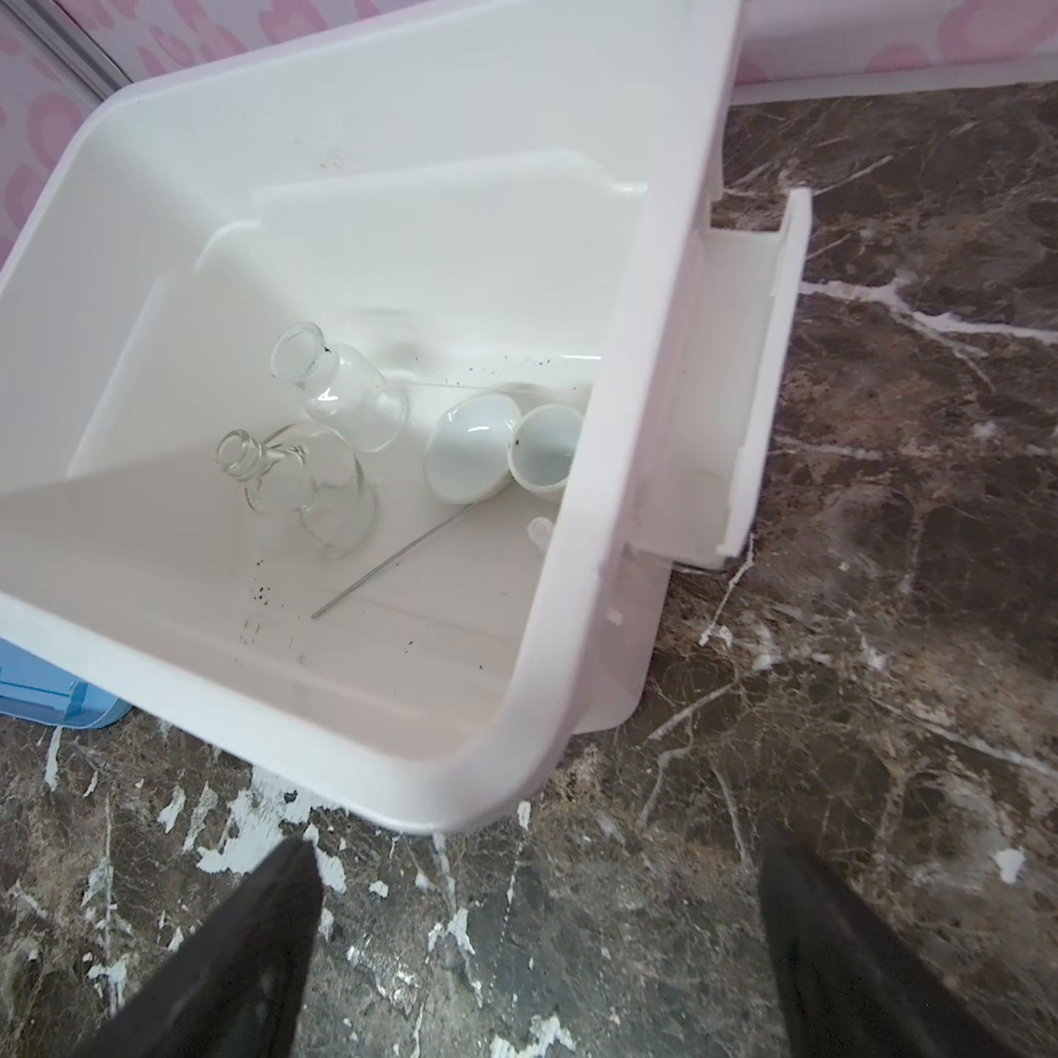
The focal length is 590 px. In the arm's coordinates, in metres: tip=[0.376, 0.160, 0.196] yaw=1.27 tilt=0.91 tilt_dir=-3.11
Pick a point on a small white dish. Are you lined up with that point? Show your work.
Small white dish: pixel (465, 465)
Going straight down, the gripper lands at: (695, 813)
Gap right in the image ≈ -0.110 m
Gap up in the image ≈ 0.171 m
Image right, in the arm's axes = (cos(yaw), sin(yaw)) = (cos(1.27), sin(1.27)) = (0.296, 0.955)
Image up, in the arm's axes = (-sin(yaw), cos(yaw)) = (-0.955, 0.296)
Move = gap right × image right + gap up × image up = -0.110 × (0.296, 0.955) + 0.171 × (-0.955, 0.296) = (-0.196, -0.054) m
New position = tip + move = (0.376, 0.160) + (-0.196, -0.054) = (0.180, 0.106) m
Distance to move = √((-0.196)² + (-0.054)²) = 0.203 m
Lined up (within 0.02 m)? 0.203 ≥ 0.02, so no
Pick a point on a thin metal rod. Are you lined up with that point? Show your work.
Thin metal rod: pixel (401, 553)
Going straight down, the gripper lands at: (695, 813)
Gap right in the image ≈ -0.157 m
Gap up in the image ≈ 0.131 m
Image right, in the arm's axes = (cos(yaw), sin(yaw)) = (cos(1.27), sin(1.27)) = (0.296, 0.955)
Image up, in the arm's axes = (-sin(yaw), cos(yaw)) = (-0.955, 0.296)
Move = gap right × image right + gap up × image up = -0.157 × (0.296, 0.955) + 0.131 × (-0.955, 0.296) = (-0.172, -0.111) m
New position = tip + move = (0.376, 0.160) + (-0.172, -0.111) = (0.204, 0.049) m
Distance to move = √((-0.172)² + (-0.111)²) = 0.205 m
Lined up (within 0.02 m)? 0.205 ≥ 0.02, so no
